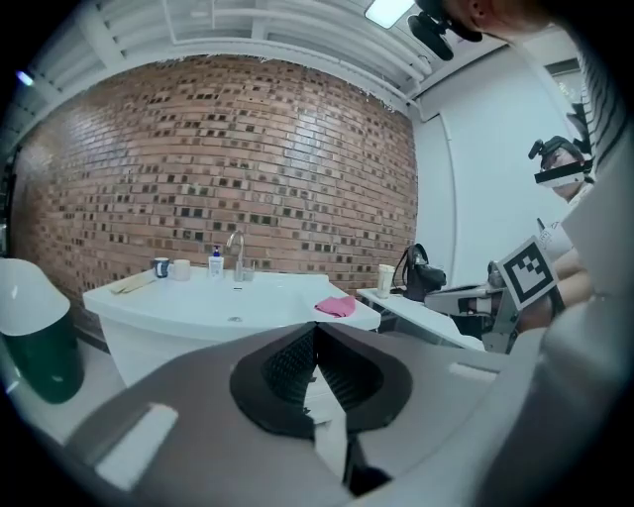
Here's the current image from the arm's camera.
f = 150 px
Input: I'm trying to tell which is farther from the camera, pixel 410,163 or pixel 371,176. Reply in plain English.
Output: Of pixel 410,163 and pixel 371,176, the one with the larger depth is pixel 410,163.
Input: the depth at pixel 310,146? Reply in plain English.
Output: From where the picture was taken, pixel 310,146 is about 0.85 m away.
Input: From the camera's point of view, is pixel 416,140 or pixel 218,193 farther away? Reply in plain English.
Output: As for pixel 218,193 and pixel 416,140, the farther away is pixel 416,140.
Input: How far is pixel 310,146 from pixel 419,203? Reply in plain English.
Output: Going straight from pixel 310,146 to pixel 419,203 covers 1.12 m.
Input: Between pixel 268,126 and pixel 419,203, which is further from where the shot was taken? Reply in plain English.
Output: Out of pixel 419,203 and pixel 268,126, the one further from the camera is pixel 419,203.
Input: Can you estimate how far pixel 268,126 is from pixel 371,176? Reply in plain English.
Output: A straight line from pixel 371,176 to pixel 268,126 would be 0.80 m long.
